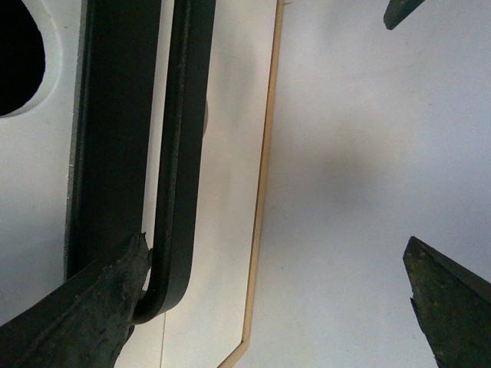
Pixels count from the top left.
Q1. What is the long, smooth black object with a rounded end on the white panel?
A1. A handle

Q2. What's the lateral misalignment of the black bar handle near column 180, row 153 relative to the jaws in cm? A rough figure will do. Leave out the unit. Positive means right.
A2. -3

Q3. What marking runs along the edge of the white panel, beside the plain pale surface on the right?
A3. A thin tan line

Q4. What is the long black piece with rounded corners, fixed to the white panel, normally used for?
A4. It is gripped to pull open a door or drawer.

